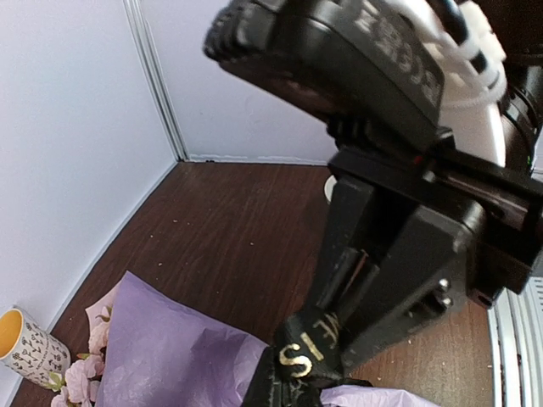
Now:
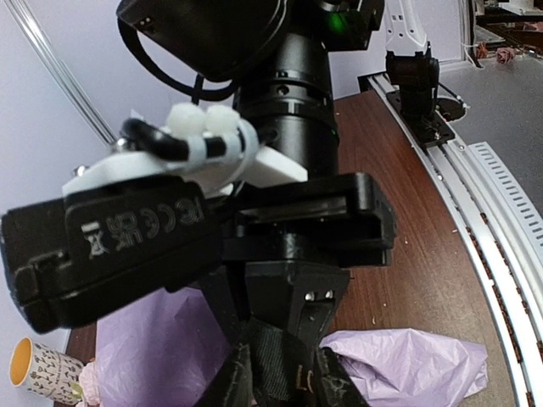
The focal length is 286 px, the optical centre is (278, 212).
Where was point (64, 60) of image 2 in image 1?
[148, 21]
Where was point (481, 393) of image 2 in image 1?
out of view
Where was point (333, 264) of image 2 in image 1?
moved
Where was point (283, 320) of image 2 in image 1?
moved
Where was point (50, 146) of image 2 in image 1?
[104, 107]
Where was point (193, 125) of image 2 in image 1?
moved
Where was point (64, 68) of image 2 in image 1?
[145, 29]
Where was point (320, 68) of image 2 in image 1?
moved
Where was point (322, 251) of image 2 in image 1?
moved
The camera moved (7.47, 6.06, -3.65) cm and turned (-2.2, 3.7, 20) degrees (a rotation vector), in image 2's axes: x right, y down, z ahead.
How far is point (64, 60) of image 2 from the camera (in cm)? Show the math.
In image 1: (148, 21)
Lens distortion: too large to triangulate
Depth by eye ≈ 54.3 cm
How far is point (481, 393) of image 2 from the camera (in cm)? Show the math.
In image 1: out of view, so can't triangulate
Depth by eye ≈ 19.5 cm
